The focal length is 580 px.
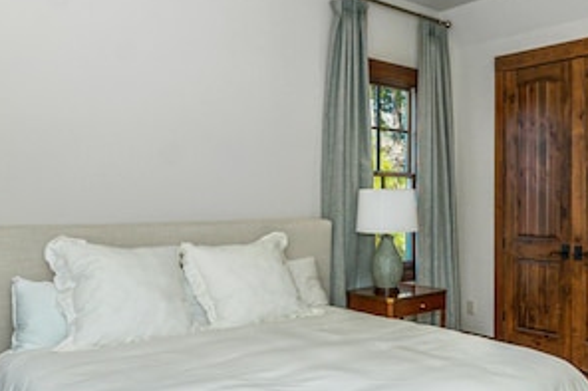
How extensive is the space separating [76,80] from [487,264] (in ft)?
11.1

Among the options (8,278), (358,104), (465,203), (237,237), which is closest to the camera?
(8,278)

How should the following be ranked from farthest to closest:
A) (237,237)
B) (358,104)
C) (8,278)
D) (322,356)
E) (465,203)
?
(465,203), (358,104), (237,237), (8,278), (322,356)

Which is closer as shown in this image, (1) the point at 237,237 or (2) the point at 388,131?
(1) the point at 237,237

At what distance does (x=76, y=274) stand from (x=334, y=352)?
3.92 feet

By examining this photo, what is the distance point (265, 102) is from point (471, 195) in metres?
2.09

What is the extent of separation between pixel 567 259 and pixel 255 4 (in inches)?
113

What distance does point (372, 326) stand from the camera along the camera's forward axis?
2727 mm

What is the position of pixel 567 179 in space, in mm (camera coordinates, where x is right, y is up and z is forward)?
(2054, 119, 4105)

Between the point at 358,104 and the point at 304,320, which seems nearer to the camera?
the point at 304,320

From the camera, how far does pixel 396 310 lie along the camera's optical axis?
3636mm

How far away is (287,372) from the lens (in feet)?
6.61

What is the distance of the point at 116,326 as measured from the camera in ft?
8.28

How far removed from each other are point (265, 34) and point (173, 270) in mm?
1772

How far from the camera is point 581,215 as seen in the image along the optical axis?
158 inches

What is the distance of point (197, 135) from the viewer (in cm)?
355

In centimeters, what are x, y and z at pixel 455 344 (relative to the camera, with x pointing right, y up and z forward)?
(68, -62, 232)

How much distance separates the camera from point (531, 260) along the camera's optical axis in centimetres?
438

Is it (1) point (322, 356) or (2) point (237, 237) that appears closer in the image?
(1) point (322, 356)

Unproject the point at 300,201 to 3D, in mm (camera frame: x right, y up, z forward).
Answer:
(66, -43, 3985)

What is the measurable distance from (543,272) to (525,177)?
0.76 meters

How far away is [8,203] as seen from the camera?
294cm

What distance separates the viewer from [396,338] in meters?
2.46
